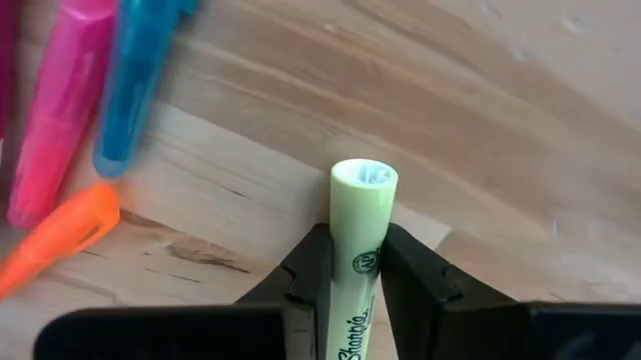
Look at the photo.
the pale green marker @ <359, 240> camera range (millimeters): 90
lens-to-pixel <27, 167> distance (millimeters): 96
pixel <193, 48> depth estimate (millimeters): 88
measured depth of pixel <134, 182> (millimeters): 107
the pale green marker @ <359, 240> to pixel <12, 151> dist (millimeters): 111
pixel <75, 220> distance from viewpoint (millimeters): 101
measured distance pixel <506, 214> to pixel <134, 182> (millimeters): 122
